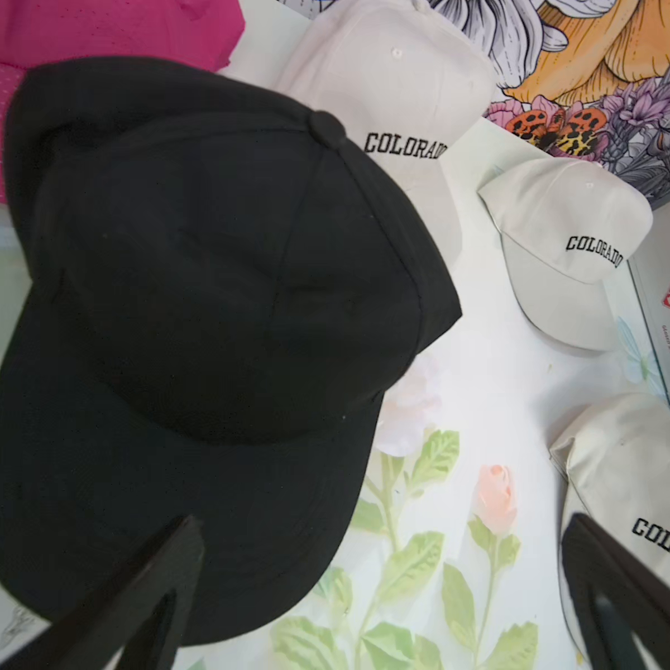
Query: left or right to line up w/ the floppy cream fabric cap seen at (x=570, y=215)?
Result: Right
Query: In the approach direction, what's the distance between the fingertips and the floppy cream fabric cap seen at (x=570, y=215)?
Result: 359 mm
